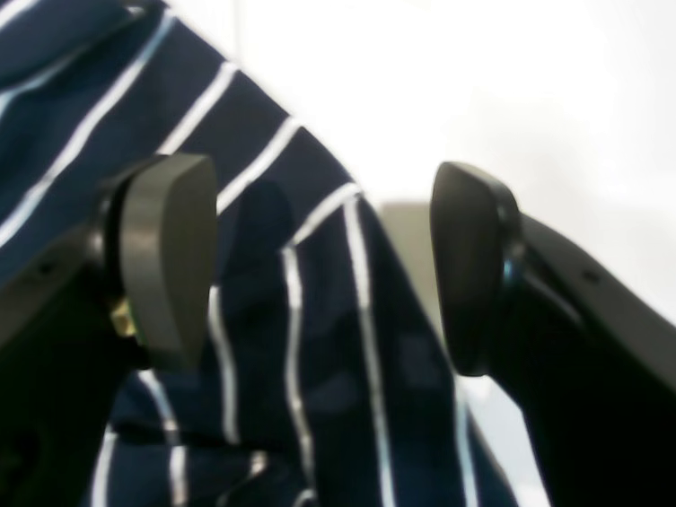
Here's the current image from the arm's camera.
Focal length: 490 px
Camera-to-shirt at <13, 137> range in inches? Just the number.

6.6

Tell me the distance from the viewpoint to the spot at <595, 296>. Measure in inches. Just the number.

2.9

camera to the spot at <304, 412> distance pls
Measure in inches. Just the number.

6.4

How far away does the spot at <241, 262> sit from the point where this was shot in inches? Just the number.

6.3

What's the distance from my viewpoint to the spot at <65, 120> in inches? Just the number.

6.6

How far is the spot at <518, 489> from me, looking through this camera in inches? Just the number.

6.3

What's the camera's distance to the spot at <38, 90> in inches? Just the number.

6.4

